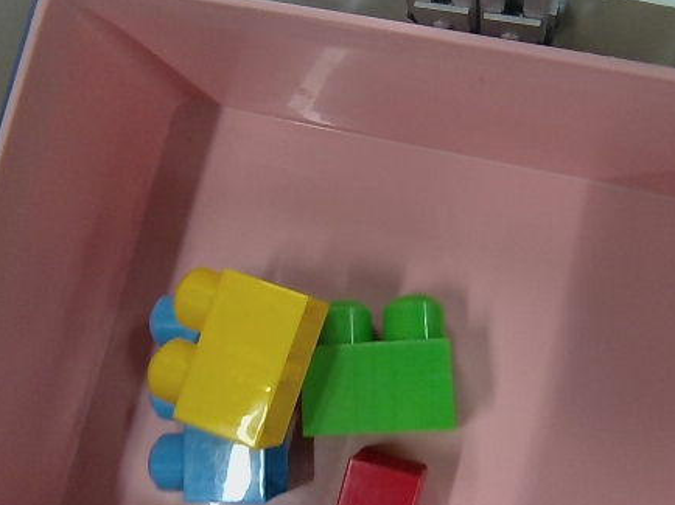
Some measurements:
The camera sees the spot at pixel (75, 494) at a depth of 351 mm.
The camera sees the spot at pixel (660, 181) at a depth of 305 mm.
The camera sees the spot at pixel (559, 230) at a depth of 326 mm.
